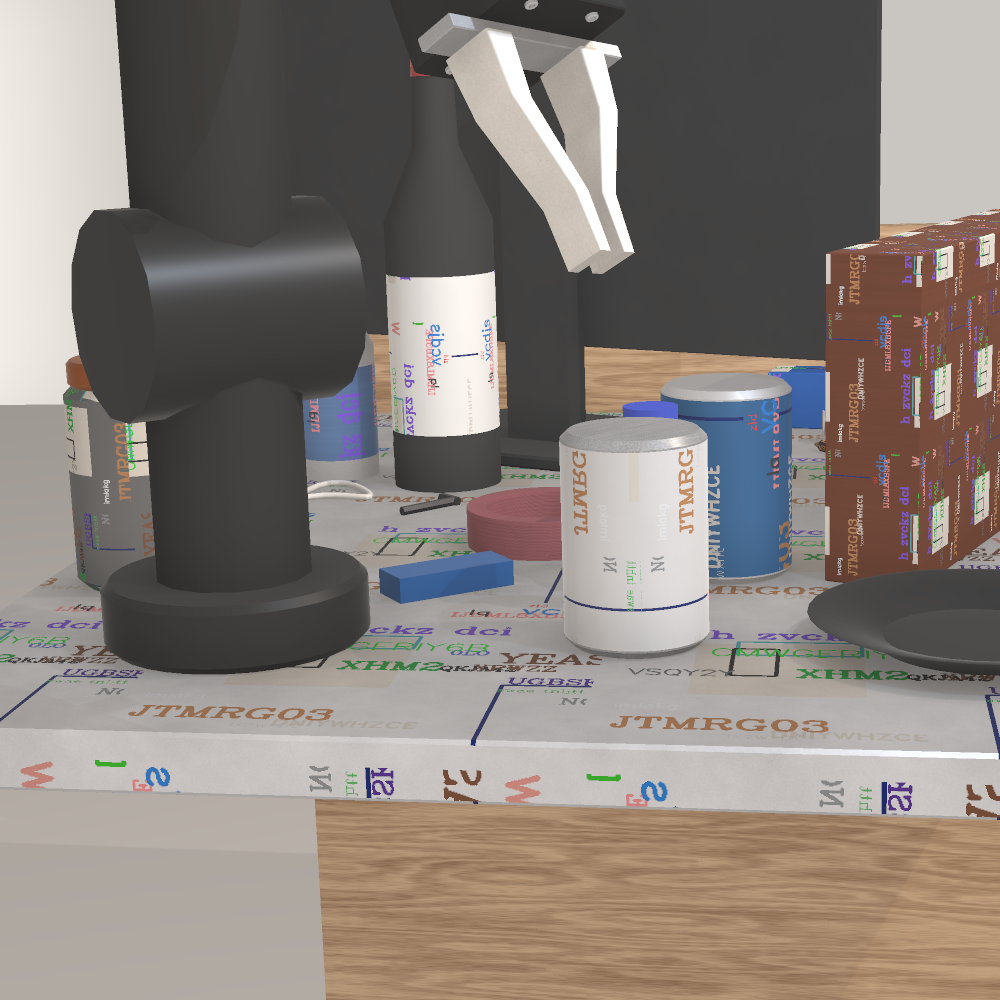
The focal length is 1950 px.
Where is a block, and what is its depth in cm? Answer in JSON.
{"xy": [446, 576], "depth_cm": 109.3}
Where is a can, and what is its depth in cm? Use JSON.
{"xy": [635, 536], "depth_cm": 95.1}
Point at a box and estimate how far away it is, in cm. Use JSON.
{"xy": [912, 399], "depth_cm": 105.2}
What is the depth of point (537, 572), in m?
1.140
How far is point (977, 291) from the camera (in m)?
1.120
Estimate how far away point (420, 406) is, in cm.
135.2
